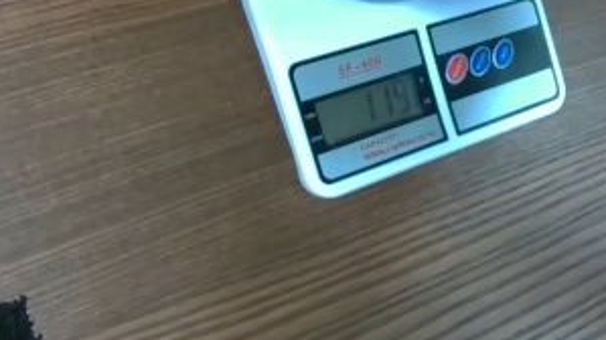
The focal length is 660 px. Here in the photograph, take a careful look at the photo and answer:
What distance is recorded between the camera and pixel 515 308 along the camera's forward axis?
328 millimetres

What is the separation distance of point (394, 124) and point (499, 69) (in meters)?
0.065

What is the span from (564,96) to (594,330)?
0.407 feet

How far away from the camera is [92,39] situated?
0.285 metres

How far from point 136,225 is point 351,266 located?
0.316 feet

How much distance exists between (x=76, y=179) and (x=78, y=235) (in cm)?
2.3

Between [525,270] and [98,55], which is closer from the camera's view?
[98,55]

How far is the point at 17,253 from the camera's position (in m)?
0.270

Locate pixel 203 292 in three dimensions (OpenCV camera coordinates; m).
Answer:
(-0.041, 0.051, 0.287)

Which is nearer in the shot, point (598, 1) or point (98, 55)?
point (98, 55)

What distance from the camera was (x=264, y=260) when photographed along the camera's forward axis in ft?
0.970

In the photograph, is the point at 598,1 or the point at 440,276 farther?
the point at 598,1

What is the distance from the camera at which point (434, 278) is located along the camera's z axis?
0.317m

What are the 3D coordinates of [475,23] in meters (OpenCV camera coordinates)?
(0.085, -0.072, 0.313)

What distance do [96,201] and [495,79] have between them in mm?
192

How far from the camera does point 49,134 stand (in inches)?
10.91

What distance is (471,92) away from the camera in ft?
1.029

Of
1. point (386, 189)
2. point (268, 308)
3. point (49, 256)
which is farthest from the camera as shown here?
point (386, 189)

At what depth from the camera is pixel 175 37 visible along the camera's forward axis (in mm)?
295

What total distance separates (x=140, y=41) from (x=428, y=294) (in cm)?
17.6

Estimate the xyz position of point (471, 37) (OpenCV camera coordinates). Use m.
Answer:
(0.083, -0.065, 0.313)

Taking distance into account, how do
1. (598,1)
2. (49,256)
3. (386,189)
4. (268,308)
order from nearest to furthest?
(49,256) → (268,308) → (386,189) → (598,1)

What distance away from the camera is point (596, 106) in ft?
1.161
